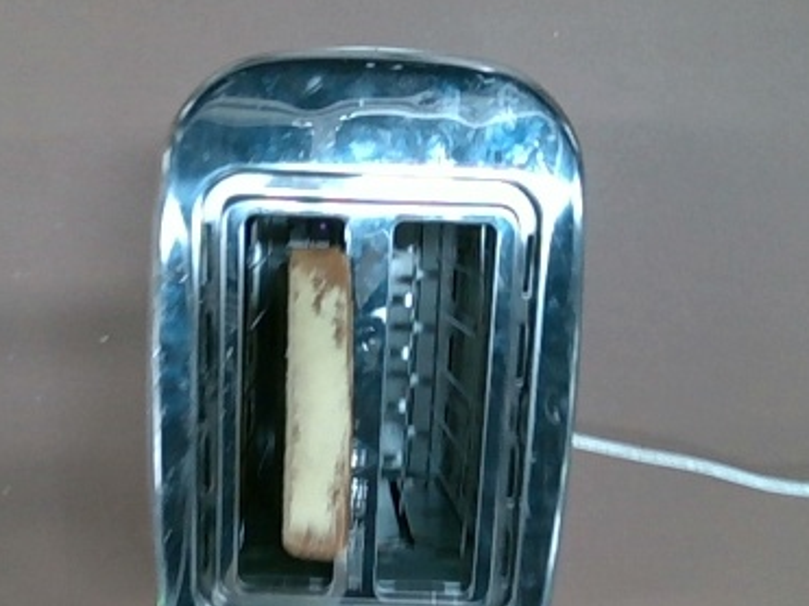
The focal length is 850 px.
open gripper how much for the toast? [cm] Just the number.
2.1
